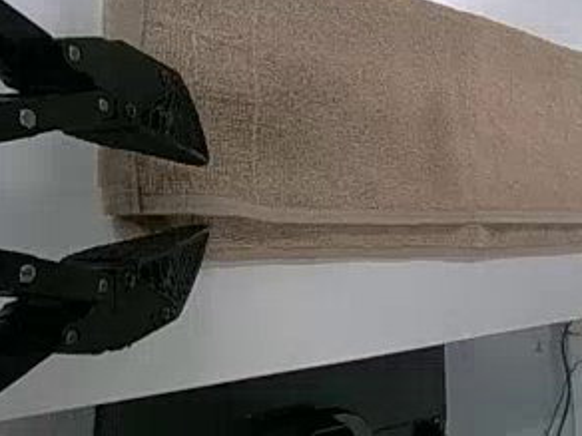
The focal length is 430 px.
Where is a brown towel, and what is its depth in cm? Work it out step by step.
Position in the image: (421, 132)
Edge pixels: (436, 4), (436, 253)
Span in the image = 253 - 4 = 249 px
Actual span: about 17.5 cm
Depth = focal length * actual span / span in the image = 430 * 17.5 / 249 = 30.2 cm
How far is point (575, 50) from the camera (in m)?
0.38
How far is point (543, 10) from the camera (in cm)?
38.7
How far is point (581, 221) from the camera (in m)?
0.35
